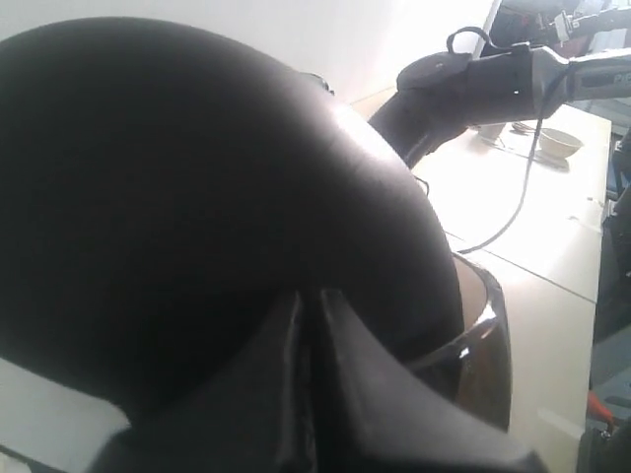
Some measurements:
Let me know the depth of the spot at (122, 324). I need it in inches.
4.3 in.
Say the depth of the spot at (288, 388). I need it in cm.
7.3 cm.
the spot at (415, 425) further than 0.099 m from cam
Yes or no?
No.
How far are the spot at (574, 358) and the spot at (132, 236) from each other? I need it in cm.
69.9 cm.
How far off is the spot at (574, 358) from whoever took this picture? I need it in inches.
26.0 in.
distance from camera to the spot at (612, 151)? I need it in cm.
148.1 cm.
